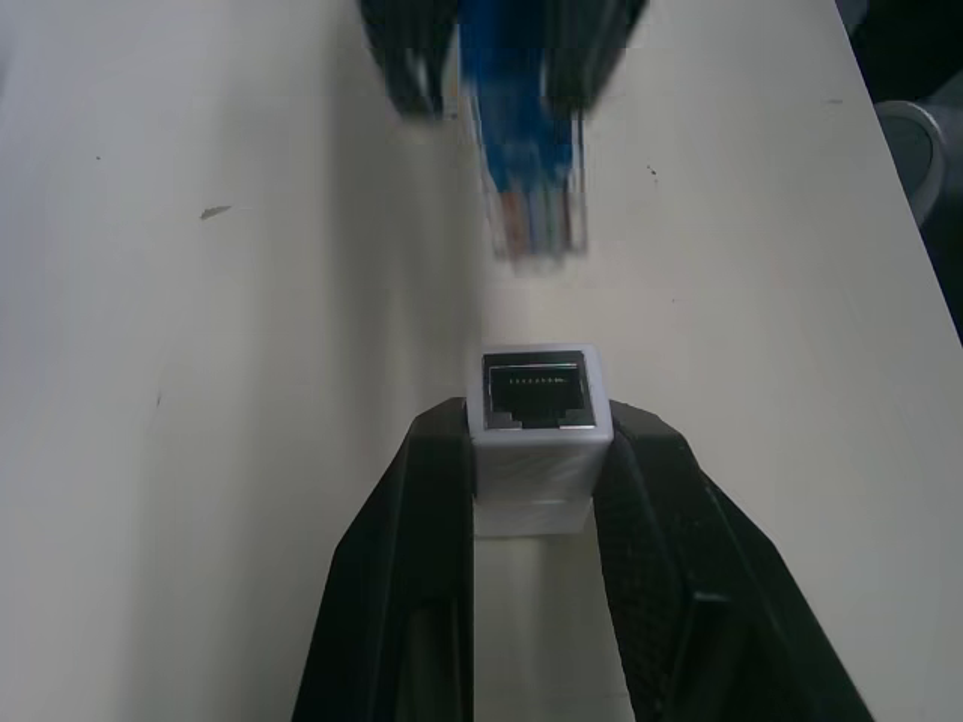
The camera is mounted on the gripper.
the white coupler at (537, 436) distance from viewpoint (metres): 0.081
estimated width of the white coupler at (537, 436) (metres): 0.019
